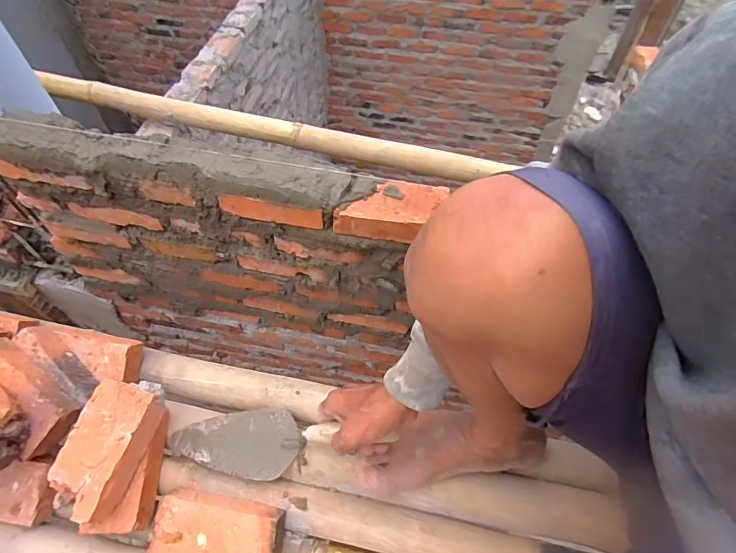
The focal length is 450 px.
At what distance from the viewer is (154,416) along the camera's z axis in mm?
600

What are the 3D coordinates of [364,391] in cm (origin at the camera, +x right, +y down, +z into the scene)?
(-0.5, 13.7, 54.1)

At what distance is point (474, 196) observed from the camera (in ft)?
0.79

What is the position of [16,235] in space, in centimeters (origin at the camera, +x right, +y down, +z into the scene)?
(-71.8, -8.3, 92.8)

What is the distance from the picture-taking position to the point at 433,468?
0.58m

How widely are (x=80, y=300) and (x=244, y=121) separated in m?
0.59

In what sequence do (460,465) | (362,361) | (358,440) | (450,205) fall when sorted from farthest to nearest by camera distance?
(362,361), (460,465), (358,440), (450,205)

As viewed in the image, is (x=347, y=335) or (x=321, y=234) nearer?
(x=321, y=234)

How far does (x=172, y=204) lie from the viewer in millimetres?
695

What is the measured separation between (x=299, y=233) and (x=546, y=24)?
2.19 metres

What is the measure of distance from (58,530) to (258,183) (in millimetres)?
541

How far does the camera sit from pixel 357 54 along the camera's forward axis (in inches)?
105.97

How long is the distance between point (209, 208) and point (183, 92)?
3.069 ft

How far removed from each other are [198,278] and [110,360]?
22.3 cm

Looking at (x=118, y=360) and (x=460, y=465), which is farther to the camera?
(x=118, y=360)

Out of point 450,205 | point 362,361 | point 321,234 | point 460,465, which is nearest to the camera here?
point 450,205

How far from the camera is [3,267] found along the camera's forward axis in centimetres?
99.4

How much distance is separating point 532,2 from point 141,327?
226.1cm

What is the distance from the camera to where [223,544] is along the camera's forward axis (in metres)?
0.57

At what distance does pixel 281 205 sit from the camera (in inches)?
25.28

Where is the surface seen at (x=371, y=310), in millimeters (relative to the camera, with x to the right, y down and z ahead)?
(6, 62, 823)

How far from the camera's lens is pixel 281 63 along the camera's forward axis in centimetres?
209.6

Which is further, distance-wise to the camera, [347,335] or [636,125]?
[347,335]
